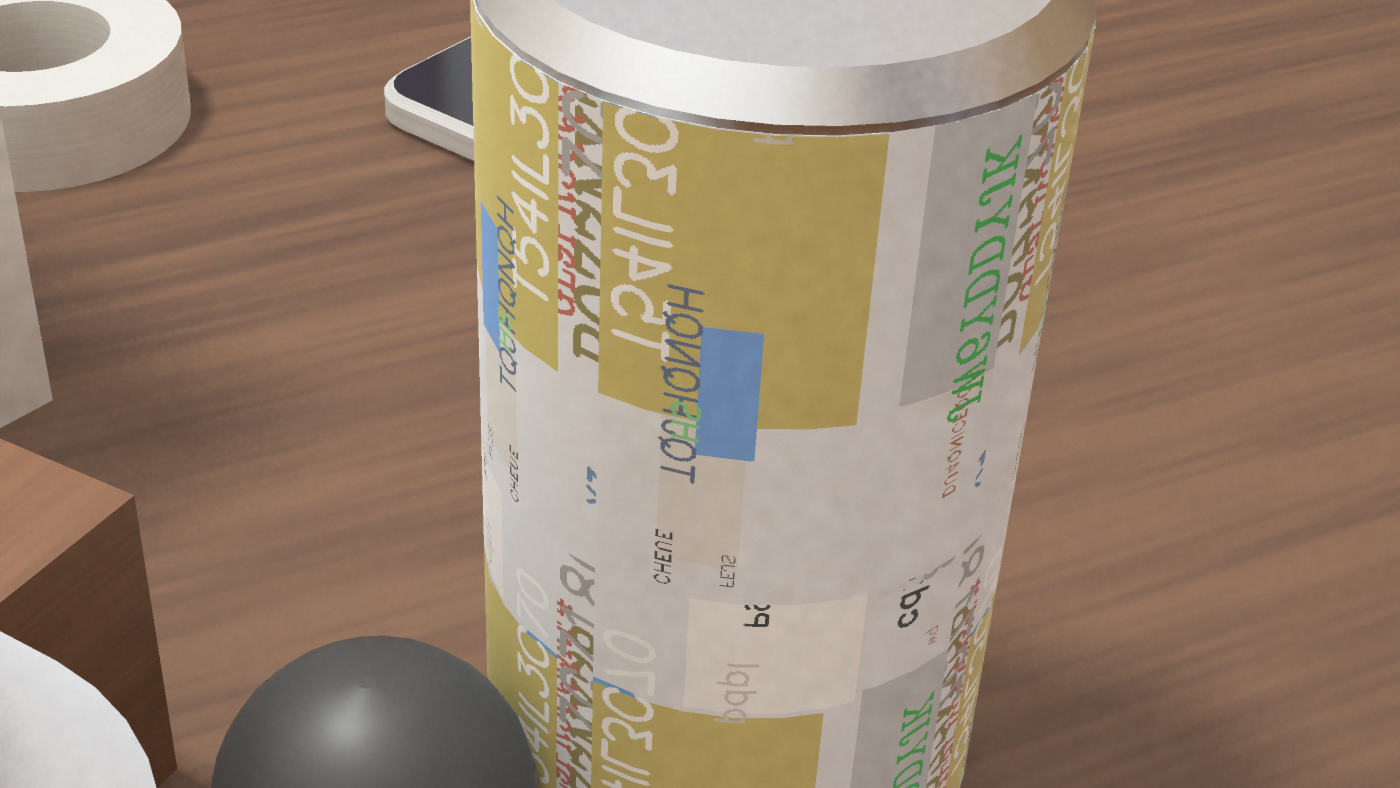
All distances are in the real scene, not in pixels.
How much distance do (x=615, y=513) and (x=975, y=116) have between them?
0.060 meters

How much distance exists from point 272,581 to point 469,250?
0.323 ft

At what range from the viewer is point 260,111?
1.396 ft

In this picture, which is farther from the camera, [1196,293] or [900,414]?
[1196,293]

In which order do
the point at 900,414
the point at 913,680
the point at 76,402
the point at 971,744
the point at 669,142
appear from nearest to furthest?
the point at 669,142 < the point at 900,414 < the point at 913,680 < the point at 971,744 < the point at 76,402

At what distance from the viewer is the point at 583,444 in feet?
0.711

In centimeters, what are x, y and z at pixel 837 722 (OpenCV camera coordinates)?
(1.6, 3.8, 23.5)

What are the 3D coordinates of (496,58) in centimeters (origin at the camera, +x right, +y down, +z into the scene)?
(-2.0, -3.4, 20.2)

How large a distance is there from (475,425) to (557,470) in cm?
12.1

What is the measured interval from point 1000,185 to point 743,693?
0.068 meters

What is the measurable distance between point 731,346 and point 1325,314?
0.213 meters

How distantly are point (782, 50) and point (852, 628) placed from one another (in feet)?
0.230

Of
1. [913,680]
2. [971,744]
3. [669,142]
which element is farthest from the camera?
[971,744]

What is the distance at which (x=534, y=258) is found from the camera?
20.9cm

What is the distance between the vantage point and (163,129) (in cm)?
40.8

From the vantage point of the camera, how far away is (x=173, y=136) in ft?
1.353

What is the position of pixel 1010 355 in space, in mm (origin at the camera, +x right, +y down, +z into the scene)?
(34, -4, 218)

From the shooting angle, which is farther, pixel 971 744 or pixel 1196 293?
pixel 1196 293

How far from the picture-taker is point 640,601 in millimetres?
225

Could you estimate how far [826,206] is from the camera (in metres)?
0.192

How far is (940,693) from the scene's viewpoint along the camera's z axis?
0.244 metres

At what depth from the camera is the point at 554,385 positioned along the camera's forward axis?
215mm
